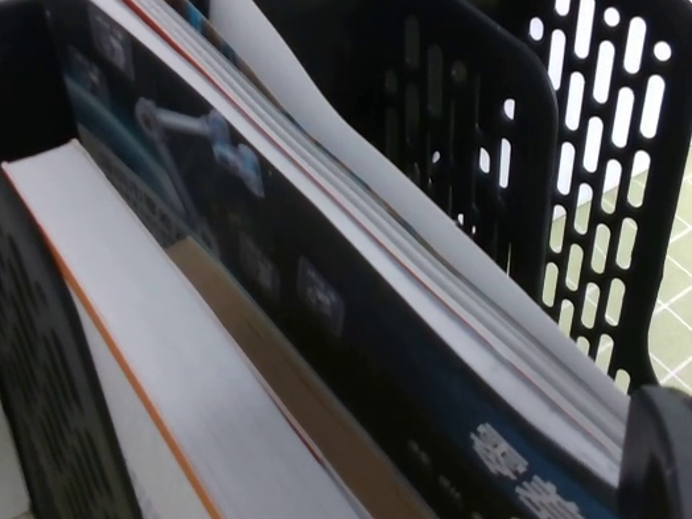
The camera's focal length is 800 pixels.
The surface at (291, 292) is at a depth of 18.7 centimeters.
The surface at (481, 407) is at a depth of 14.5 centimeters.
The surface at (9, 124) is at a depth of 24.4 centimeters.
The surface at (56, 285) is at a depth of 17.8 centimeters.
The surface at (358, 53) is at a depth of 30.4 centimeters.
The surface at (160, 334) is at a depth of 16.2 centimeters.
